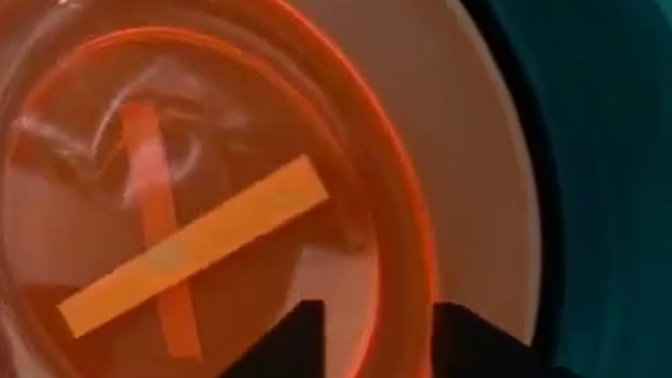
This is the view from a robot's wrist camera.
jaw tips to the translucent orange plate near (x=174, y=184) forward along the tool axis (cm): 5
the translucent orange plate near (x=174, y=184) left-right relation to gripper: left
